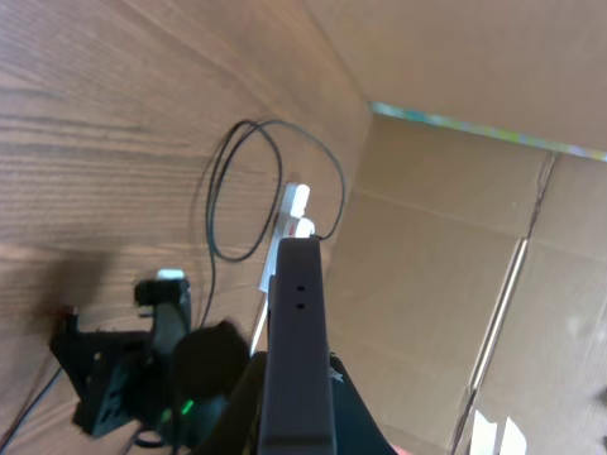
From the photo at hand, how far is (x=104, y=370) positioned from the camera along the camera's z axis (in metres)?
0.306

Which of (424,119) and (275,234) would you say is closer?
(275,234)

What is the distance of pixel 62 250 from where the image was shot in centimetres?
35.9

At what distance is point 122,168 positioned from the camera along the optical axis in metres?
0.392

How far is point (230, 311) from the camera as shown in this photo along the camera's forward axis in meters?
0.682

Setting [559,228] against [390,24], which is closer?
[390,24]

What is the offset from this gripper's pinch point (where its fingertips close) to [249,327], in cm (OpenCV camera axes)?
(-10.0, 15.5, 67.7)

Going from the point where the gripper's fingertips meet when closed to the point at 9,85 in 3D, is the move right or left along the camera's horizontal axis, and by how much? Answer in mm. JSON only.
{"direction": "left", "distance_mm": 204}

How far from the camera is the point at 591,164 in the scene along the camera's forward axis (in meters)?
0.910

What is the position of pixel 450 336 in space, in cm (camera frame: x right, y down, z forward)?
(36.0, 26.7, 100.1)

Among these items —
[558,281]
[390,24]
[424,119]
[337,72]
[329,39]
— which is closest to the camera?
[390,24]

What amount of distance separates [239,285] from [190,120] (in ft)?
1.020

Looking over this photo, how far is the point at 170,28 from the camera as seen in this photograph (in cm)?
39.6

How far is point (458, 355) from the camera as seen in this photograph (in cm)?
99.2

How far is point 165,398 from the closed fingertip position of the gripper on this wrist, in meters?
0.260

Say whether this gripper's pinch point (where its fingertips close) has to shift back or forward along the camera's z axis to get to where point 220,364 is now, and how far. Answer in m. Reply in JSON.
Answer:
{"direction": "forward", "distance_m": 0.168}

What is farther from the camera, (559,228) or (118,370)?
(559,228)

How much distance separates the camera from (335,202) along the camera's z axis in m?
1.018

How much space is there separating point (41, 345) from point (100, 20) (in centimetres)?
28.6

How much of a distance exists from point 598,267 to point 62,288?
1014 mm

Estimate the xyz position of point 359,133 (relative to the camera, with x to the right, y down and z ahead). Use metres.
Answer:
(0.142, -0.237, 1.037)

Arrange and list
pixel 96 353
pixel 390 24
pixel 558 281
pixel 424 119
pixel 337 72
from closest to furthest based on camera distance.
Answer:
pixel 96 353
pixel 390 24
pixel 337 72
pixel 558 281
pixel 424 119

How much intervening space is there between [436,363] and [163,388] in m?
0.845

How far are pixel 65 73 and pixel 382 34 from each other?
1.616 ft

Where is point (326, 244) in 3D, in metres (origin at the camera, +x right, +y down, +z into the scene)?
(0.060, 0.044, 1.058)

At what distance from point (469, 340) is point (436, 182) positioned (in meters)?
0.393

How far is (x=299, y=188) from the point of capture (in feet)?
2.420
